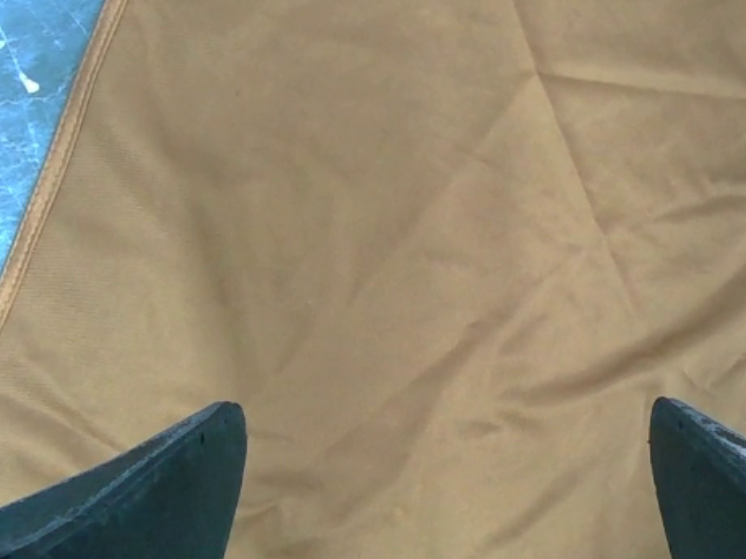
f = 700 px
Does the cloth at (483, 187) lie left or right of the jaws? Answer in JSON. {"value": "right"}
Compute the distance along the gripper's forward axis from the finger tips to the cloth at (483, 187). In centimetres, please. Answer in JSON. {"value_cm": 19}
